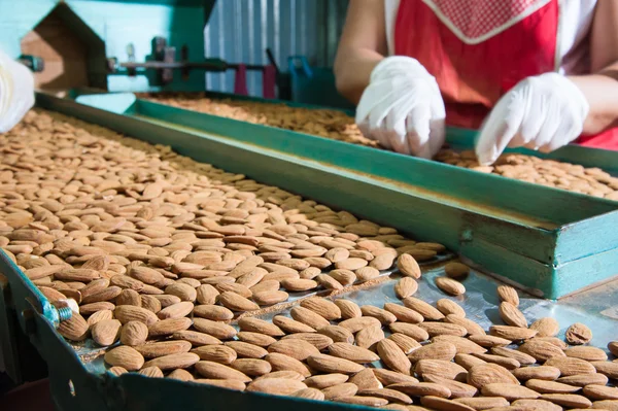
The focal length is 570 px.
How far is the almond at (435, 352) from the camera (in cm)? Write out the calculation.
Edges: (408, 354), (456, 353)
Real size ~ 2.3 cm
Apparent size = sqrt((456 - 408)**2 + (354 - 353)**2) = 48 px
Distance = focal length * real size / apparent size = 570 * 2.3 / 48 = 27.3 cm
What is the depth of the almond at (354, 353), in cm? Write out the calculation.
Edges: (328, 346), (378, 360)
Real size ~ 2.4 cm
Apparent size = sqrt((378 - 328)**2 + (360 - 346)**2) = 52 px
Distance = focal length * real size / apparent size = 570 * 2.4 / 52 = 26.3 cm
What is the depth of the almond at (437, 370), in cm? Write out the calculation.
Edges: (414, 366), (467, 372)
Real size ~ 2.4 cm
Apparent size = sqrt((467 - 414)**2 + (372 - 366)**2) = 53 px
Distance = focal length * real size / apparent size = 570 * 2.4 / 53 = 25.8 cm
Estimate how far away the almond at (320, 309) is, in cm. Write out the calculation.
Edges: (304, 298), (341, 317)
Real size ~ 2.2 cm
Apparent size = sqrt((341 - 304)**2 + (317 - 298)**2) = 42 px
Distance = focal length * real size / apparent size = 570 * 2.2 / 42 = 29.9 cm
